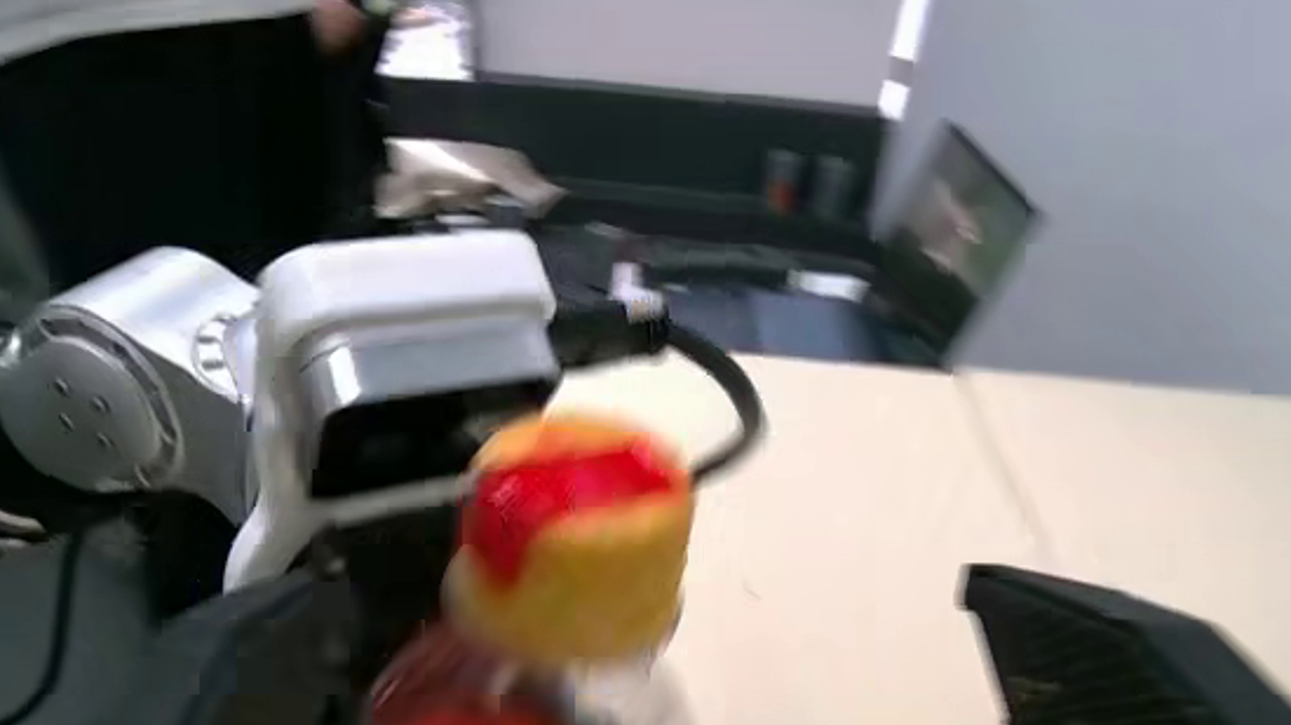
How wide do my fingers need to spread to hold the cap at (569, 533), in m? 0.029 m
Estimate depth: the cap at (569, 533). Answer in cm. 11.2 cm
